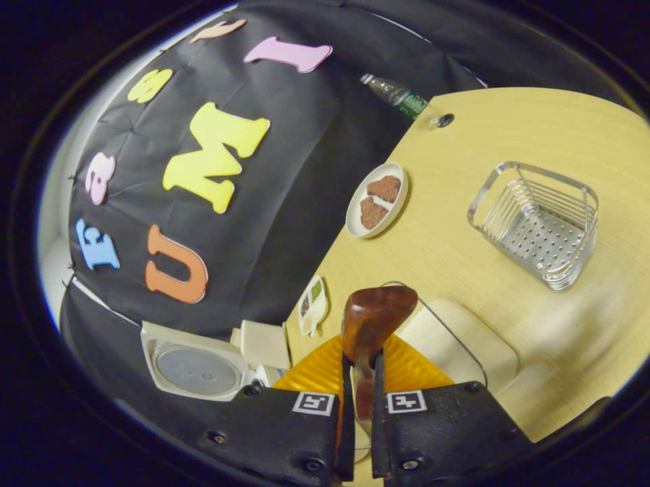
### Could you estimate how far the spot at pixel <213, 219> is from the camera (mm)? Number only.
675

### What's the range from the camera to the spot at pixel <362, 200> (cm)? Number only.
55.3

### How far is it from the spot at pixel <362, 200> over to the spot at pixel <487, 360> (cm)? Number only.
49.4

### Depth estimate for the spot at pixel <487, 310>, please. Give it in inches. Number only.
7.0

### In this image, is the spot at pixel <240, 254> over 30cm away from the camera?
yes

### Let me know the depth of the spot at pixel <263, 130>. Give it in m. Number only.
0.575

